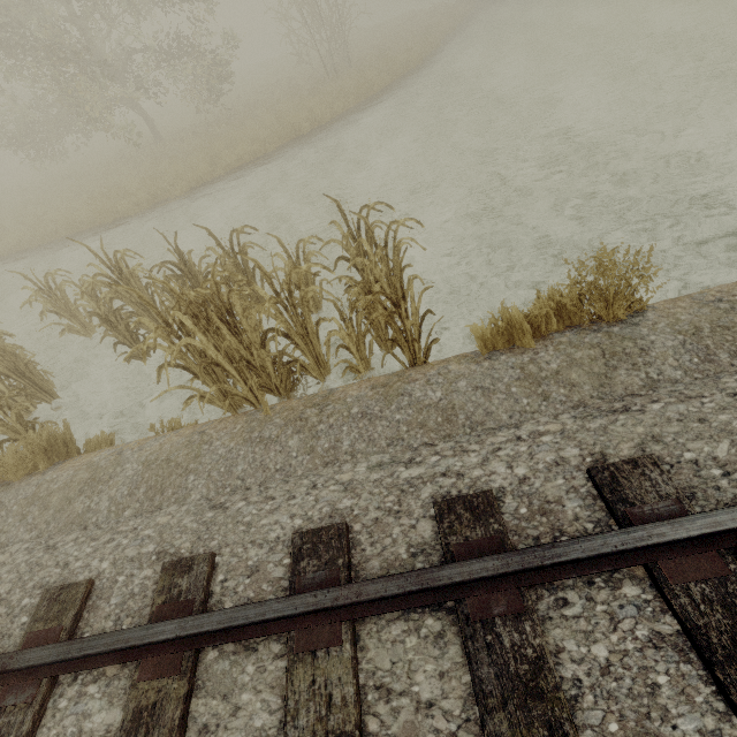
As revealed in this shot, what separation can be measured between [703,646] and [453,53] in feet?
76.7

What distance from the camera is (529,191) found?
6934 millimetres

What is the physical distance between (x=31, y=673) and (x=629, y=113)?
12344 mm

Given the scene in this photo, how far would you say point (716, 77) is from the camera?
26.9 feet

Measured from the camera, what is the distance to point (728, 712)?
1542 mm

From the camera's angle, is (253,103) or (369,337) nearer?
(369,337)

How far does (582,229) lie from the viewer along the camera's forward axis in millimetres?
5695

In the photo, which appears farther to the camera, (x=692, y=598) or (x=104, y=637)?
(x=104, y=637)

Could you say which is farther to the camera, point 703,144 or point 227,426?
point 703,144

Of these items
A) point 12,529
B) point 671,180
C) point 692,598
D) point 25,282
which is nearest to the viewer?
point 692,598

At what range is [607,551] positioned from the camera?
1840 mm

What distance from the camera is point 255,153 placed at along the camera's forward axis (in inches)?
549

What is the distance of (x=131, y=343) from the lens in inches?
234

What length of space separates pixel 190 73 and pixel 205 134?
2.20 m

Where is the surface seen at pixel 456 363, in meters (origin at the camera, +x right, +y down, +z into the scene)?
(0.86, -0.05, 3.58)

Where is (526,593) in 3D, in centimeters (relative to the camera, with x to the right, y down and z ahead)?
(84, 120, 196)

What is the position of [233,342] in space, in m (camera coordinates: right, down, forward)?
(-1.35, -0.26, 3.68)

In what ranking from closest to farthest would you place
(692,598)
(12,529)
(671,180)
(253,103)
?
1. (692,598)
2. (12,529)
3. (671,180)
4. (253,103)

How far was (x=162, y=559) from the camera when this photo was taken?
2.73 metres

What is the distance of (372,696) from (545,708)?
0.82 meters

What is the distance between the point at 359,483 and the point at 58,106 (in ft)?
87.6

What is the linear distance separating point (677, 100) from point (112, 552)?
12.3 m

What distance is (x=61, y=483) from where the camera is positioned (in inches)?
150
